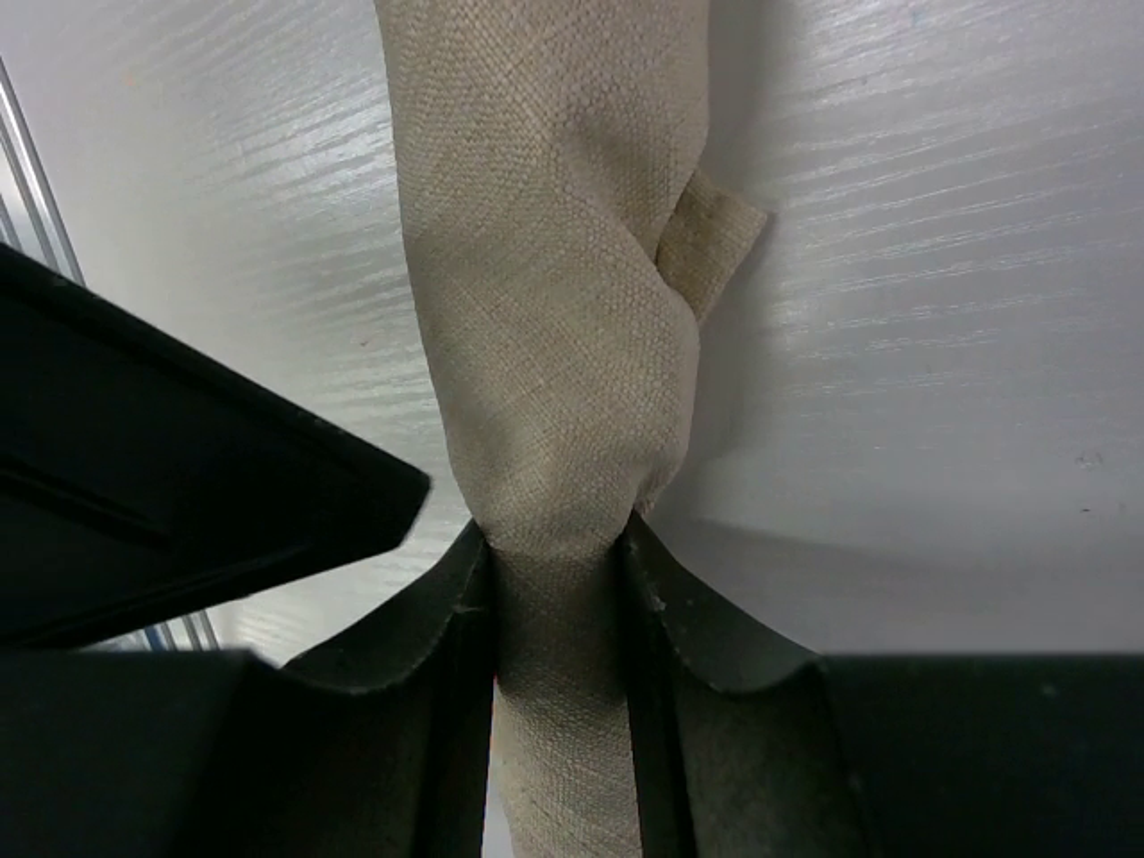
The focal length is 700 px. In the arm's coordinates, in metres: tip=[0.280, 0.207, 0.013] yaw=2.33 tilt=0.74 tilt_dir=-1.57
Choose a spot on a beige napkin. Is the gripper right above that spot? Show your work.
Beige napkin: at (569, 242)
Spot straight below the gripper: (584, 509)
Gap right in the image ≈ 0.010 m, after correcting for the viewing angle (in raw pixels, the point is left of the landing spot)
Gap up in the image ≈ 0.061 m
Image right, in the arm's axes = (cos(yaw), sin(yaw)) = (cos(2.33), sin(2.33)) = (-0.688, 0.725)
Image up, in the arm's axes = (-sin(yaw), cos(yaw)) = (-0.725, -0.688)
Move = gap right × image right + gap up × image up = 0.010 × (-0.688, 0.725) + 0.061 × (-0.725, -0.688) = (-0.051, -0.035) m
Goal = tip + move = (0.280, 0.207) + (-0.051, -0.035) = (0.229, 0.172) m
Length of the move = √((-0.051)² + (-0.035)²) = 0.062 m
Lined up (within 0.02 m)? 0.062 ≥ 0.02, so no
